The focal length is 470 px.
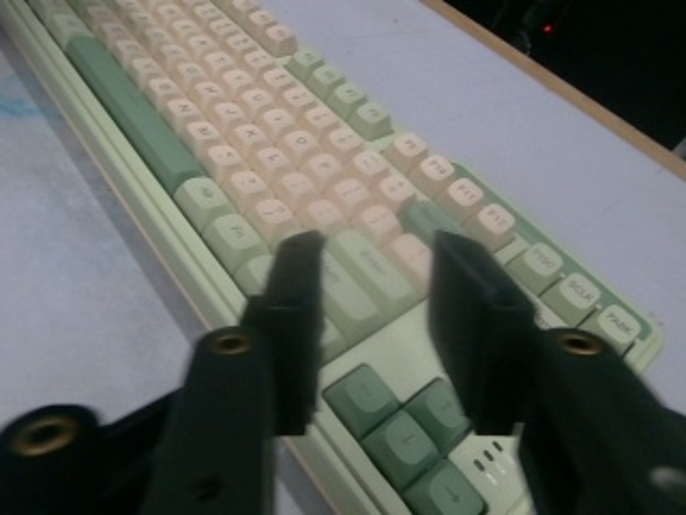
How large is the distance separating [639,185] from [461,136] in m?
0.15

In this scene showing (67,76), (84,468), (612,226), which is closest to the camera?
(84,468)

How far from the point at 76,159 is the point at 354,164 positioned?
131 millimetres

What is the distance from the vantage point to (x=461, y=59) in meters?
0.42

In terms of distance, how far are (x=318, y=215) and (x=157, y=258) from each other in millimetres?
70

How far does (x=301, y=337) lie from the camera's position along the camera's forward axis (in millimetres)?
78

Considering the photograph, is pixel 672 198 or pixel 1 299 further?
pixel 672 198

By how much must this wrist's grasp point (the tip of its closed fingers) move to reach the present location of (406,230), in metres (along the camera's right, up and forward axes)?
(0.019, 0.018, 0.090)

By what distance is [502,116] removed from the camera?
36.8cm

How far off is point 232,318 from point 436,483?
83mm

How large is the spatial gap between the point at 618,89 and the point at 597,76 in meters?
0.10

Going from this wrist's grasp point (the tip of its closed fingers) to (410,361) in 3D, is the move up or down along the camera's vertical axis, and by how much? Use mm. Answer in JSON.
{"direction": "down", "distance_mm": 30}

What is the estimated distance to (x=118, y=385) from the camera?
0.16m

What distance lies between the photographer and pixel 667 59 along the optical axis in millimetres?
1431

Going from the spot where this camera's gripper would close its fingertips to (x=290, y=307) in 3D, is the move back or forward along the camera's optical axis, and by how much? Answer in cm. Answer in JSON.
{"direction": "back", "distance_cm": 3.6}

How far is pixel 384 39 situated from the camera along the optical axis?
40.7 centimetres

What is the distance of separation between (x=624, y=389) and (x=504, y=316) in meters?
0.02

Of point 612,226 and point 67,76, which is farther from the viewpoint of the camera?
point 612,226

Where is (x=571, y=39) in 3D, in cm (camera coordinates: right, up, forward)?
(83.8, 79.9, 170.5)

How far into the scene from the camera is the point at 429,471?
0.453ft

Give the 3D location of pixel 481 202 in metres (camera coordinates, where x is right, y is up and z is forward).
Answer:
(0.063, 0.025, 0.214)

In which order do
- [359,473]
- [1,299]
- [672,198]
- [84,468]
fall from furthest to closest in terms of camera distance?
1. [672,198]
2. [1,299]
3. [359,473]
4. [84,468]

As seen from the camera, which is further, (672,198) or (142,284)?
(672,198)

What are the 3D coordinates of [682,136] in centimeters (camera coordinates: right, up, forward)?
(103.1, 36.8, 141.0)

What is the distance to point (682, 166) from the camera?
43.1 cm

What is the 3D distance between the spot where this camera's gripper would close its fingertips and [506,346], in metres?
0.04

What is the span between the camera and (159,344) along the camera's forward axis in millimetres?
169
